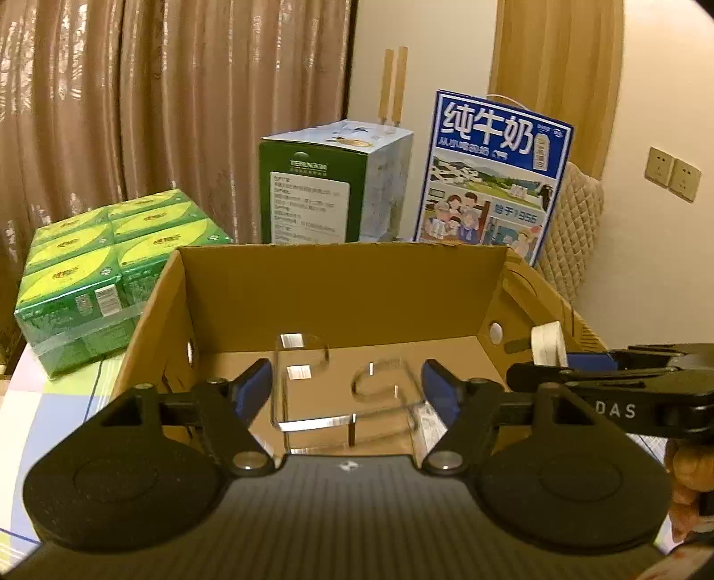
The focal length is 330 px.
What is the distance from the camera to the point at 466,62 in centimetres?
53.6

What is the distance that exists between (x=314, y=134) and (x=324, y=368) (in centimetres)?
26.7

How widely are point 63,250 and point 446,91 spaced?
0.58 meters

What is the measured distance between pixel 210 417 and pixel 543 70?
0.77 meters

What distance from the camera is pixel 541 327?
192 millimetres

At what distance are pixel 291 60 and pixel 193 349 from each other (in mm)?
1145

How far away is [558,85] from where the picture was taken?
52.1 centimetres

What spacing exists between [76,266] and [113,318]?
0.08 meters

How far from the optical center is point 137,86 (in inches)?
32.79

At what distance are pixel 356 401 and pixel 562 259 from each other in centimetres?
68.7

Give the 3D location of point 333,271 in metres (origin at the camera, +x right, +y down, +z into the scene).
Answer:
(-0.014, -0.011, 0.300)

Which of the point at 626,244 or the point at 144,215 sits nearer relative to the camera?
the point at 144,215

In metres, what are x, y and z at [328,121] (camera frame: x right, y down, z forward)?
(-0.082, -0.645, 1.211)

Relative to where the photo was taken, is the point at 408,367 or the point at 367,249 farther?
the point at 408,367

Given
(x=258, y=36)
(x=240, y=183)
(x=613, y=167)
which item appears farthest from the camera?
(x=240, y=183)

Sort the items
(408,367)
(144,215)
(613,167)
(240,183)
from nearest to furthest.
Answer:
(408,367), (144,215), (613,167), (240,183)

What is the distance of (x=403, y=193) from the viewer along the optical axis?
1.808ft

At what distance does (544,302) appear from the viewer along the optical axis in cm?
27.2

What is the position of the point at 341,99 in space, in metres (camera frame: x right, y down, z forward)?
(-0.028, -0.715, 1.153)

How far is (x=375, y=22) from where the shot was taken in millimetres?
842

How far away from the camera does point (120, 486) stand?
0.142ft

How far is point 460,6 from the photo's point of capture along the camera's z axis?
0.49 m

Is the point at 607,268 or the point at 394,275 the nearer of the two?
the point at 394,275
